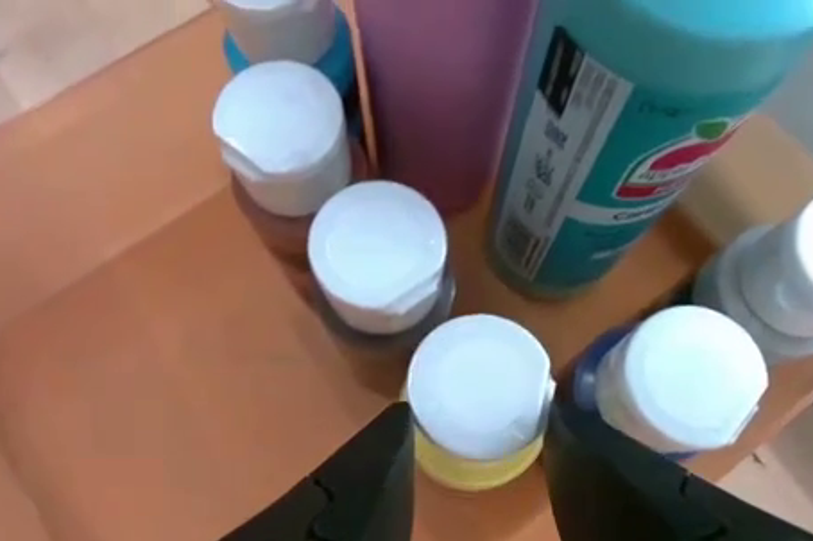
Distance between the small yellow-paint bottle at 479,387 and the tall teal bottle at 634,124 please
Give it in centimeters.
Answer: Roughly 5.6cm
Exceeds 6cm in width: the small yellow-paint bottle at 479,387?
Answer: No
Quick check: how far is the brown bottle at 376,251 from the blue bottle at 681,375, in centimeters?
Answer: Roughly 6.1cm
